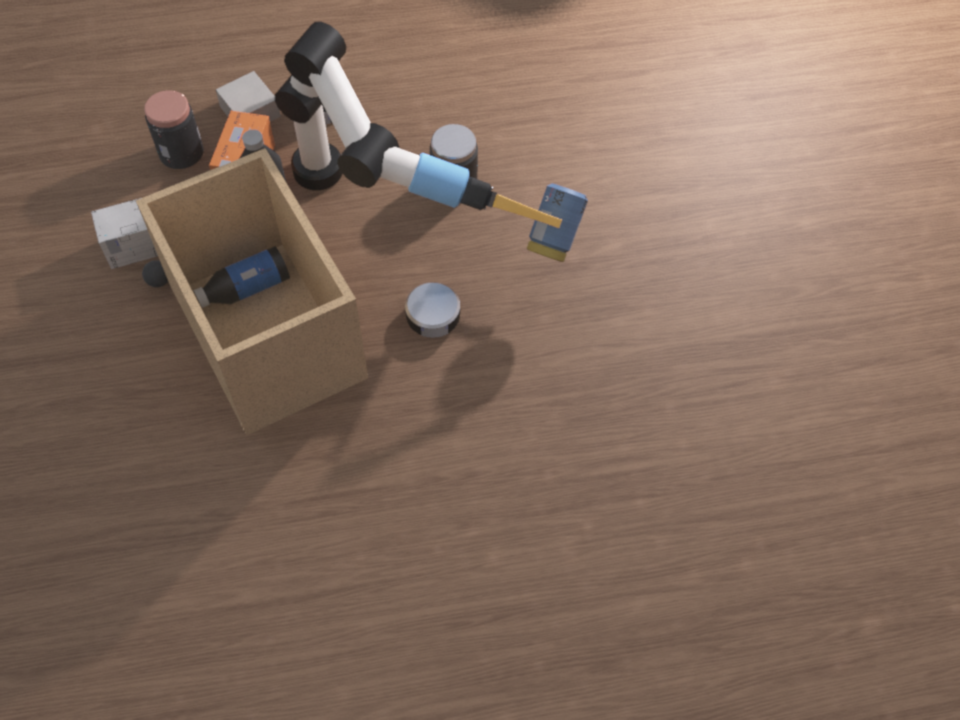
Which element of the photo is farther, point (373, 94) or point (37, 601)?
point (373, 94)

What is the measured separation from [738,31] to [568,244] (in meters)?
0.690

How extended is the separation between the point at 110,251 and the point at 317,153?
362 millimetres

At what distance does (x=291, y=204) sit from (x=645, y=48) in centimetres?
81.2

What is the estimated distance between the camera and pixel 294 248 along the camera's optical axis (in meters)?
1.725

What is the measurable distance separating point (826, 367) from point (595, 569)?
0.492 m

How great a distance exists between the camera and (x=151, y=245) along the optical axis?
1.787 meters

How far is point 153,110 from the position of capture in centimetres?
181.3

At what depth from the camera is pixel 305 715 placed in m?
1.455

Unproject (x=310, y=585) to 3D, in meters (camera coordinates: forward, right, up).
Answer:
(1.542, -0.233, -0.309)

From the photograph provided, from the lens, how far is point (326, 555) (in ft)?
5.131

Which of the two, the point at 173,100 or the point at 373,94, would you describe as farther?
the point at 373,94

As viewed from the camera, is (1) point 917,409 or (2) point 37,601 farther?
(1) point 917,409

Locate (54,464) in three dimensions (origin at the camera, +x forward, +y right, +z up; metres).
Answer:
(1.629, -0.617, -0.151)

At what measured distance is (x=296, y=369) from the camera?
1.581 m

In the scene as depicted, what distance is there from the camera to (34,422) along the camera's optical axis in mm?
1663

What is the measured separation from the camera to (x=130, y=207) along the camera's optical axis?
69.79 inches
